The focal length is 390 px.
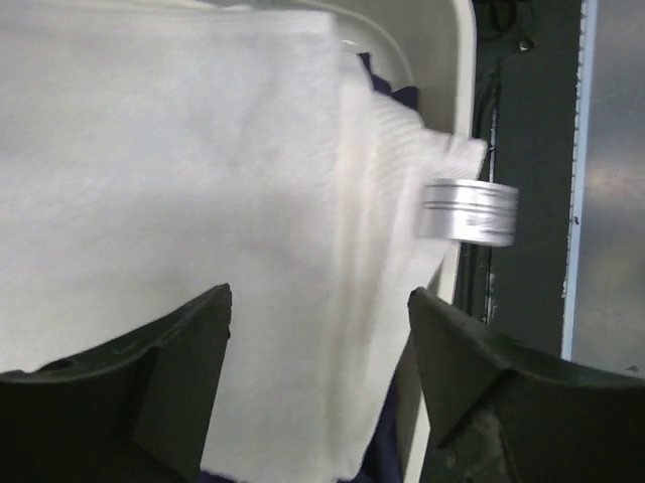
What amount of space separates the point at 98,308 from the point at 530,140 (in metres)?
0.29

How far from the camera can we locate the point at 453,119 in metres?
0.20

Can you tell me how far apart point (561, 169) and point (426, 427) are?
0.21 m

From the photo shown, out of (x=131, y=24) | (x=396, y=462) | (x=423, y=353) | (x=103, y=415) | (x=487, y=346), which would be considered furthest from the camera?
(x=396, y=462)

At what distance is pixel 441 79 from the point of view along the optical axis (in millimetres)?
216

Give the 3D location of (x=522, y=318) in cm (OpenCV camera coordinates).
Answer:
(14.8, 5.5, 29.2)

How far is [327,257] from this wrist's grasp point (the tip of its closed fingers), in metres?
0.03

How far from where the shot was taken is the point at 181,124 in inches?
6.24

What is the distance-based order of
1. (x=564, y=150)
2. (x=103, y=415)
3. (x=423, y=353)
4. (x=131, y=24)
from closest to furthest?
(x=103, y=415)
(x=423, y=353)
(x=131, y=24)
(x=564, y=150)

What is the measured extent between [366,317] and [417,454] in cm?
9.5

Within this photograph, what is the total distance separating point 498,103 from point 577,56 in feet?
0.22

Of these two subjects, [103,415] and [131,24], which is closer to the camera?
[103,415]

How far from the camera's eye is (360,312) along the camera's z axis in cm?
17.9

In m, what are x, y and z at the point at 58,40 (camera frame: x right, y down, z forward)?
(-0.100, -0.078, 0.147)

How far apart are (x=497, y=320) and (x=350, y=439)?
0.17m

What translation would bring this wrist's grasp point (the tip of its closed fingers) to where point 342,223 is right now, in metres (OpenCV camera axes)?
(0.010, -0.029, 0.026)

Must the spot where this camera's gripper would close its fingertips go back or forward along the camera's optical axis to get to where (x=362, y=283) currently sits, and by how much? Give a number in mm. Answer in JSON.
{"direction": "forward", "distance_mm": 28}

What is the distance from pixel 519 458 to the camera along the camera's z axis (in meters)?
0.07

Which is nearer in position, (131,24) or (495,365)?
(495,365)

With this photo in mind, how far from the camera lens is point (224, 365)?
0.17m

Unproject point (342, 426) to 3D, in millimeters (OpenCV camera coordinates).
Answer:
(8, 83, 178)

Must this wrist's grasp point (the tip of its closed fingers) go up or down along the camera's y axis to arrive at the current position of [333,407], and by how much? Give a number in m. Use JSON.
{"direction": "down", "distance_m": 0.054}

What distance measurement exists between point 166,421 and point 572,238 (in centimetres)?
30.1

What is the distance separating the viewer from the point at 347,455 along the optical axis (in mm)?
177

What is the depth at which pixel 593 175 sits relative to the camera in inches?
11.25

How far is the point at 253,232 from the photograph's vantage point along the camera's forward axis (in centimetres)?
16.8
